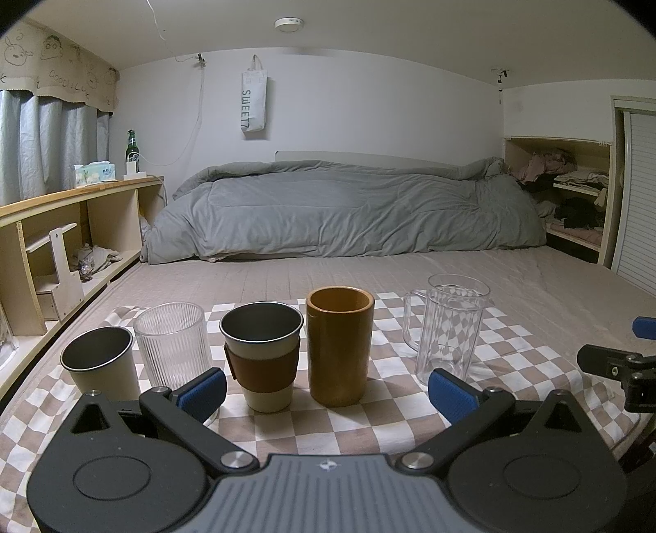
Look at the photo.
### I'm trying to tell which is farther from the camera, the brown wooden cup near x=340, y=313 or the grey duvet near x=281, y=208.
the grey duvet

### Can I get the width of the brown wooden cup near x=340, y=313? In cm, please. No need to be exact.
approximately 6 cm

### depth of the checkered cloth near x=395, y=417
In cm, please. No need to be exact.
approximately 31 cm

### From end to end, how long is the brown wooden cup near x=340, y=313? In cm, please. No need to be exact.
approximately 13 cm

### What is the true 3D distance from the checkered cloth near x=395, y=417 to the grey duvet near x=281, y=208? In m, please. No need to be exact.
approximately 0.95 m

